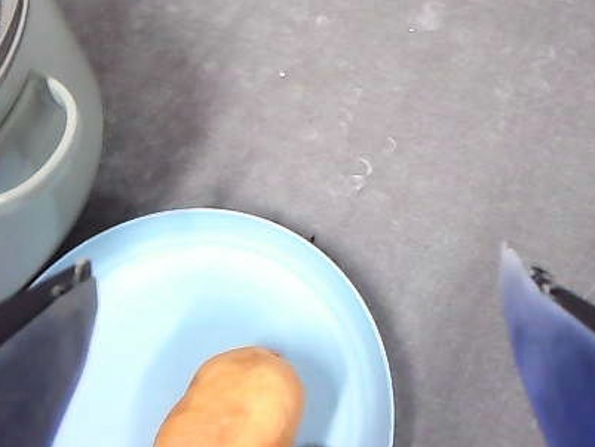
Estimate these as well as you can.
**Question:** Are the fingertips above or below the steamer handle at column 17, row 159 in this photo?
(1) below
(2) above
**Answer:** 1

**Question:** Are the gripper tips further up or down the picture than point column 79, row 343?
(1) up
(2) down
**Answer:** 1

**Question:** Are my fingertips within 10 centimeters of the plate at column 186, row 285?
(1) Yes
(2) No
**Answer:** 2

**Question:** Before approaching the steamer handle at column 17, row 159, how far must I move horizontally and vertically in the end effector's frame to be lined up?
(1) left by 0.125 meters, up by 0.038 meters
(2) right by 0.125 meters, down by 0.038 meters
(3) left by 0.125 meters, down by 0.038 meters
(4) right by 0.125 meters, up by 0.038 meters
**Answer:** 3

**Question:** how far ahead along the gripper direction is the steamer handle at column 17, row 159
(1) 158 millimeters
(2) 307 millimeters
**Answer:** 1

